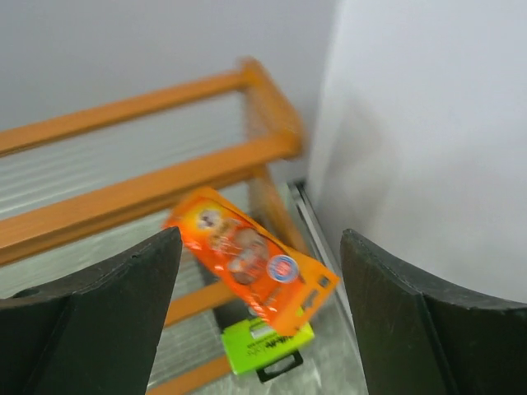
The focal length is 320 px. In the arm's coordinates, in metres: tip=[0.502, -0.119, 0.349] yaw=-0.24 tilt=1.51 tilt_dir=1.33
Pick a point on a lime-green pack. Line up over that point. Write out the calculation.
Lime-green pack: pixel (268, 341)
Where the gripper would land: (265, 349)
Gap right in the picture ~ 0.002 m
Gap up in the picture ~ 0.008 m
Picture right, in the arm's axes = (cos(yaw), sin(yaw)) = (cos(-0.24), sin(-0.24)) = (0.971, -0.238)
Picture up, in the arm's axes = (-sin(yaw), cos(yaw)) = (0.238, 0.971)
Move = gap right * picture right + gap up * picture up = 0.002 * (0.971, -0.238) + 0.008 * (0.238, 0.971) = (0.004, 0.007) m
Target = tip + move = (0.502, -0.119) + (0.004, 0.007) = (0.506, -0.112) m
Distance to move = sqrt(0.004**2 + 0.007**2) = 0.008 m
Lined up to begin with (within 0.02 m)? 0.008 < 0.02, so yes
